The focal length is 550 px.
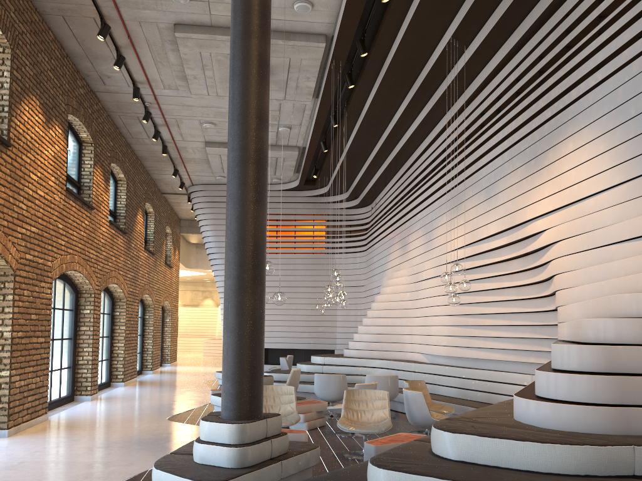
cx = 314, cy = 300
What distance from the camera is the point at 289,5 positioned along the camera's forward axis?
7922 mm

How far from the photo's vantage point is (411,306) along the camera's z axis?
11511 millimetres

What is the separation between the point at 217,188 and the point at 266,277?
128 inches

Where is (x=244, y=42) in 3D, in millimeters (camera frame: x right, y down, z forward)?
(-628, -2324, 4975)

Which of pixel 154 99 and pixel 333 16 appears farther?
pixel 154 99

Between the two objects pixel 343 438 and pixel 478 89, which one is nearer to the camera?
pixel 343 438

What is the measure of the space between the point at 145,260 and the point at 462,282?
1125cm

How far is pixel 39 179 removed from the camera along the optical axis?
27.2ft

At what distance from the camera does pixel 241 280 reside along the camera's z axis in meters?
4.86

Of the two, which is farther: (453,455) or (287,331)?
(287,331)

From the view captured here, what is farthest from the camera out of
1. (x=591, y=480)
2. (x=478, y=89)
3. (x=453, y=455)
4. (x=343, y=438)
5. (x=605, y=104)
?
(x=478, y=89)

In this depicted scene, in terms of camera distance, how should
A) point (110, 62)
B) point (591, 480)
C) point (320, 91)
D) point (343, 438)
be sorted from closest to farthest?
point (591, 480), point (343, 438), point (110, 62), point (320, 91)

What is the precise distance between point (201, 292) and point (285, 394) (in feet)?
104

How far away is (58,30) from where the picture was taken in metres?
8.67

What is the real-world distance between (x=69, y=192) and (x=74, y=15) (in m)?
2.83

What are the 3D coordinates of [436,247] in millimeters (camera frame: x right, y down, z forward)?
(2248, -980, 10178)

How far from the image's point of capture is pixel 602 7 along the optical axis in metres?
5.44

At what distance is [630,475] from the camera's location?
2.98 m

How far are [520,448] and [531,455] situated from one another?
7 cm

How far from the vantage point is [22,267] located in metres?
7.76

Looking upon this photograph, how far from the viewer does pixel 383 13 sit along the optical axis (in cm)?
797

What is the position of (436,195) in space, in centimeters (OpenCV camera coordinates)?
(225, -193, 1019)

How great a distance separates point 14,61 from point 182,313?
29.3 metres
